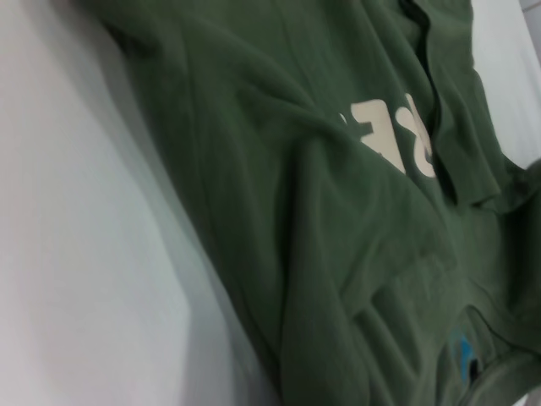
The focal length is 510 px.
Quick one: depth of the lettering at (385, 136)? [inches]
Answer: The depth is 12.3 in.
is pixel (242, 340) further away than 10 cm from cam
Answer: yes
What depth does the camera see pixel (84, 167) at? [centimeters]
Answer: Looks like 16.1 cm.
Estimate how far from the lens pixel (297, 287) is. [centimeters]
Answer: Its depth is about 18.8 cm.
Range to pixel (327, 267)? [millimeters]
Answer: Roughly 206 mm.
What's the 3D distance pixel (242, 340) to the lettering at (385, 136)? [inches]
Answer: Straight line: 6.8 in.
